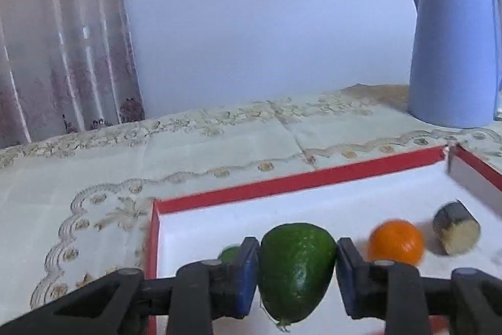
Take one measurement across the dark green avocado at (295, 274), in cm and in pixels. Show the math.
Actual size: about 3.9 cm
Endpoints: (293, 324), (298, 222)
Size in pixels = sqrt((298 - 293)^2 + (324 - 222)^2) = 102 px
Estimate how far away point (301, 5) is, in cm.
110.0
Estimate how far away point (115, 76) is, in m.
1.231
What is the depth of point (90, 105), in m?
1.119
